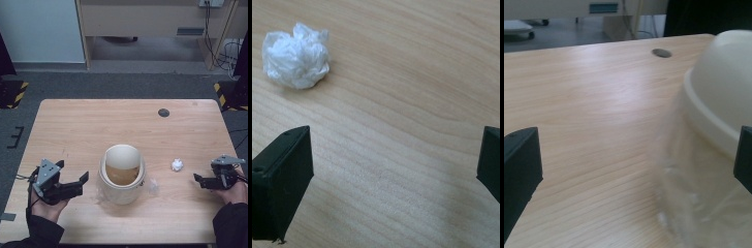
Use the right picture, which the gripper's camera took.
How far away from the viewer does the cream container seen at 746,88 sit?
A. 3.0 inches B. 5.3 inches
B
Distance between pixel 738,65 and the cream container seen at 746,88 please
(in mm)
16 millimeters
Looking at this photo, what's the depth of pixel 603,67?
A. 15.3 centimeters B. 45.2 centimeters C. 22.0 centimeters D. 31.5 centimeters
B
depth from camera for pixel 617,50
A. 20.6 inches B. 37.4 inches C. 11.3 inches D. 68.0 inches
A
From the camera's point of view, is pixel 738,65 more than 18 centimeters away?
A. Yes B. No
B
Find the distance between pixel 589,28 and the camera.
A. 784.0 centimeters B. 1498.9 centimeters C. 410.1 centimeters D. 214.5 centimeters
D
